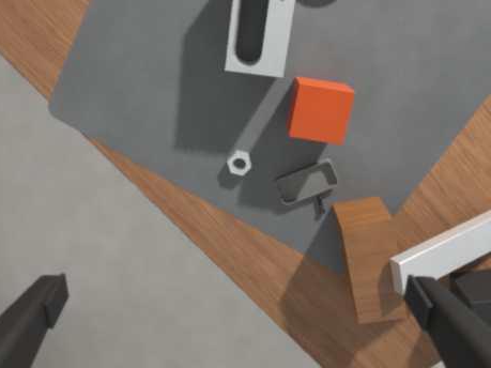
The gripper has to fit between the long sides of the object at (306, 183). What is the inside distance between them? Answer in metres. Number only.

0.032

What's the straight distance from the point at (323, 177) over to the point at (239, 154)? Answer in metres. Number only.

0.107

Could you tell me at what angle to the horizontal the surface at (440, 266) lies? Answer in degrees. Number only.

27

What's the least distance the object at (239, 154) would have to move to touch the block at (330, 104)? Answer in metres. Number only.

0.057

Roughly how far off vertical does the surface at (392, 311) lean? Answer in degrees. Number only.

90

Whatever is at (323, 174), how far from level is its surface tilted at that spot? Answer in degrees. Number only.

0

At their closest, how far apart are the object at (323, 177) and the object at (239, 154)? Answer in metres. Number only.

0.035

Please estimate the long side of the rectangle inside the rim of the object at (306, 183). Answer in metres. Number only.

0.069

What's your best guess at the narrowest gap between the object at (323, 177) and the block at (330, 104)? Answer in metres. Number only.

0.033

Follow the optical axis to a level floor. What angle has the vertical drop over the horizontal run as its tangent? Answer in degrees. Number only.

69

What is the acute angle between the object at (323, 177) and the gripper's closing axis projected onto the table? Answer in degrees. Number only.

25

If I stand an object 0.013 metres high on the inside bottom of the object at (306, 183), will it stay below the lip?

no

